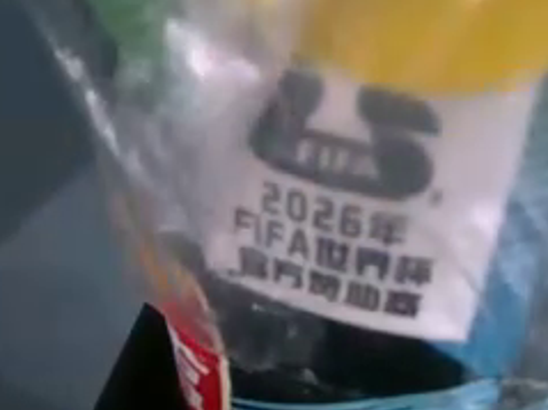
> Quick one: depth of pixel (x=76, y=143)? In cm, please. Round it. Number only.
39
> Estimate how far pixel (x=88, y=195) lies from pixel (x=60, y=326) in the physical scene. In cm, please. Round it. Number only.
8
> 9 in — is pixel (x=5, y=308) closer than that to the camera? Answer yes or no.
no
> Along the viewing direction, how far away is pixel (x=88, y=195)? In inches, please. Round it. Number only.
15
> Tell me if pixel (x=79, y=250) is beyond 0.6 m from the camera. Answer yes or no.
no
